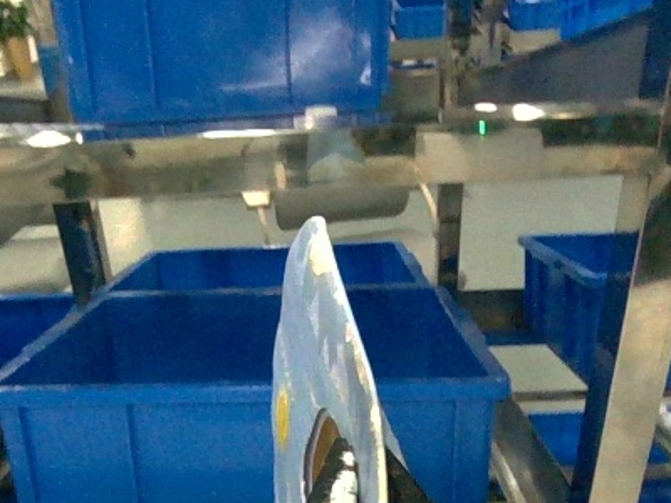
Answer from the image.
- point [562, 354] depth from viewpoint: 1.04 meters
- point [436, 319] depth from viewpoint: 0.83 meters
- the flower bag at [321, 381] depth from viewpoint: 0.13 meters
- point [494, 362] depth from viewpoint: 0.60 meters
